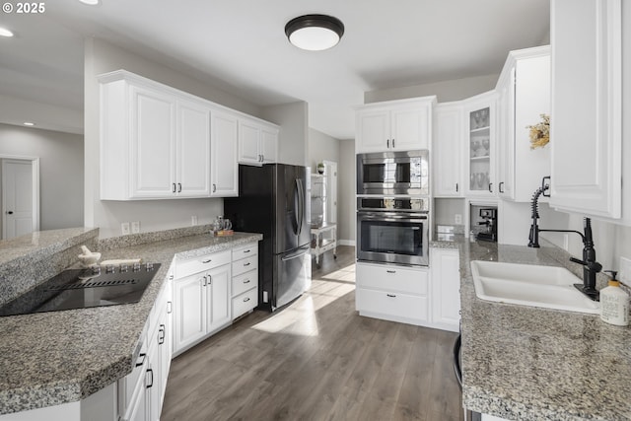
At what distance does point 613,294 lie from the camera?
111 centimetres

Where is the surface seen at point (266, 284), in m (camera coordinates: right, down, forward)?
(-0.57, 0.87, 3.72)

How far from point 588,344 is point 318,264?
17.5ft

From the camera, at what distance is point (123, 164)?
8.50 feet

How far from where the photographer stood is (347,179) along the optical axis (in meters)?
8.33

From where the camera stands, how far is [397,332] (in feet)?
10.5

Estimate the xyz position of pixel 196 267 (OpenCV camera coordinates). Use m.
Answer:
(-1.04, 0.50, 2.78)

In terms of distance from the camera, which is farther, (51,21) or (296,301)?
(296,301)

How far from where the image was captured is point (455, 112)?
3.35m

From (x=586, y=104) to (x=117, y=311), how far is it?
181 centimetres

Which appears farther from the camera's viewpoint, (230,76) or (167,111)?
(230,76)

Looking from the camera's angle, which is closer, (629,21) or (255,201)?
(629,21)

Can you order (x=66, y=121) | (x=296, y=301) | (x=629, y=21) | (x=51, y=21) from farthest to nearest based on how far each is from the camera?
1. (x=66, y=121)
2. (x=296, y=301)
3. (x=51, y=21)
4. (x=629, y=21)

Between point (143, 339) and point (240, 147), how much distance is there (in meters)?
2.97

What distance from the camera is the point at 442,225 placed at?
12.2 feet

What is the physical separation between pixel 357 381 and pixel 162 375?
134cm

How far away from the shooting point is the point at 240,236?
11.7 ft

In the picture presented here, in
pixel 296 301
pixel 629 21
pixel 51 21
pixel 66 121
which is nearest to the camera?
pixel 629 21

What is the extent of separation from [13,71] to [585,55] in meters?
4.94

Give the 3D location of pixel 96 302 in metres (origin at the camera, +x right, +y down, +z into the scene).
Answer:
(-0.99, 0.41, 1.43)

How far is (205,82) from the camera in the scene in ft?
12.4

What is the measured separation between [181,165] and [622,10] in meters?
3.08

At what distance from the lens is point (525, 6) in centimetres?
227
